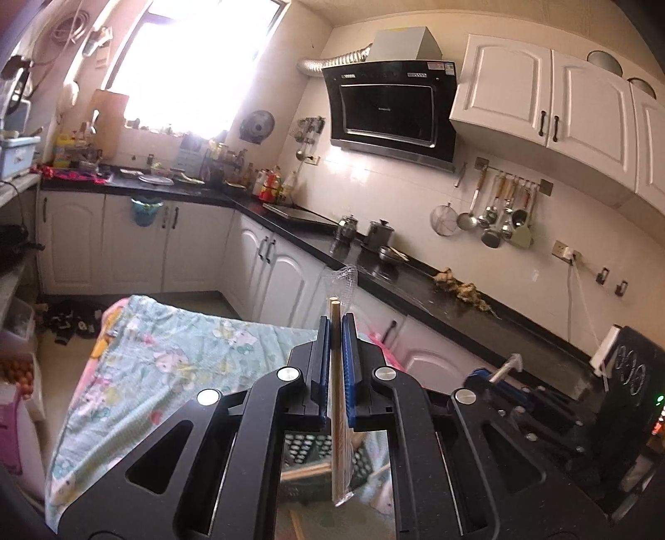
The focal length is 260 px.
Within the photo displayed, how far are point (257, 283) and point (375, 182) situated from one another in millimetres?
924

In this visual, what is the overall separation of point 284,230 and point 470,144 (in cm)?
104.7

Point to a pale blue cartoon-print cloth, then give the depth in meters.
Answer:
(166,357), 0.431 meters

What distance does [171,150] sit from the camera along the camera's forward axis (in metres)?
1.453

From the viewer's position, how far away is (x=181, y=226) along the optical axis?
128.1cm

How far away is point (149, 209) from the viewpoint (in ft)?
3.358

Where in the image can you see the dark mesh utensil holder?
(301,447)

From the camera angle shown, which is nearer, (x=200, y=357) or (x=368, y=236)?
(x=200, y=357)

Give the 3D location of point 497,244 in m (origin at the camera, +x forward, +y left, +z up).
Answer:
(1.061, -0.807, 0.097)

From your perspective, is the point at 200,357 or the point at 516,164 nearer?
the point at 200,357

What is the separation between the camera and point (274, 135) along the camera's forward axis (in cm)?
197.2

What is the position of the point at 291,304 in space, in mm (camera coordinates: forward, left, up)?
(1172, 186, -183)

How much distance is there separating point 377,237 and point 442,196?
0.420 meters

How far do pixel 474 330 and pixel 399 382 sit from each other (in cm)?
79.2

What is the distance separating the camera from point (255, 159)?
1946 millimetres

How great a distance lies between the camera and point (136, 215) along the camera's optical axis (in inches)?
39.73

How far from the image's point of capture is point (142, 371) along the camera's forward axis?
0.367m

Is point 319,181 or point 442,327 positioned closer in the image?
point 442,327

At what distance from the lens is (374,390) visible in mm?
75
